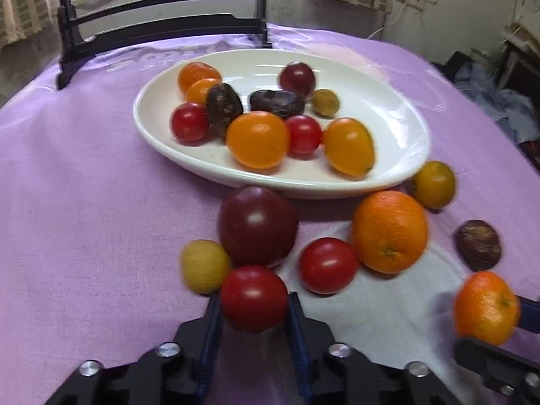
(1) After a left-right mirror of this image, would the part of the purple cloth at (54, 234) sit in the right or left half?
Solution: Right
(2) Cutting the print down the middle and keeping only the right piece, would you still have most of the white plate at (399, 129)?
Solution: Yes
(3) Would shifting the red tomato at (329, 265) to the left, in the camera's view, reduce its clearance from the small yellow fruit at (205, 263)?
Solution: Yes
(4) If this photo were flipped left-to-right, on which side would the purple cloth at (54, 234) appear, right or left?
Solution: Right
(5) If a robot wrongly reported which side of the red tomato at (329, 265) the small yellow fruit at (205, 263) is on, what did it report, left or right?
Solution: Right
